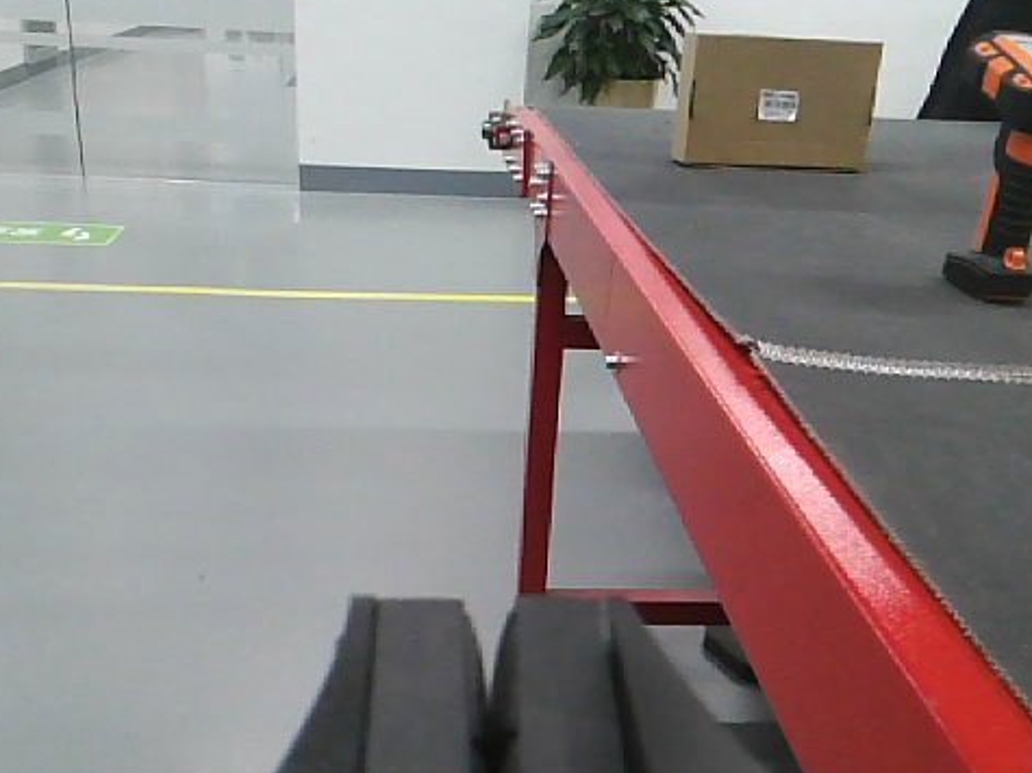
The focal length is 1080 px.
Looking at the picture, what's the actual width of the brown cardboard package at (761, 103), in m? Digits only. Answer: 0.129
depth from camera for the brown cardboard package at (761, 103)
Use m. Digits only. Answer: 1.115
